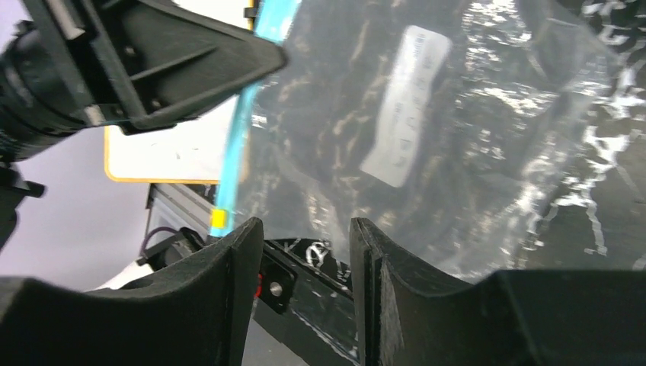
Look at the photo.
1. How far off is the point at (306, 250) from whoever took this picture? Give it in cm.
That's 45 centimetres.
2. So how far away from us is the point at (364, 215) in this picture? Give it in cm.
I'd estimate 39 centimetres.
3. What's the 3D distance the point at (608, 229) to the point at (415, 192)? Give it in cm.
Estimated: 16 centimetres.
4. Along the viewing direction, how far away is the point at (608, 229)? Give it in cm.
Maybe 26 centimetres.
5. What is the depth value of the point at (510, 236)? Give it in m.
Its depth is about 0.30 metres.
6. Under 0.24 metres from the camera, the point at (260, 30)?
yes
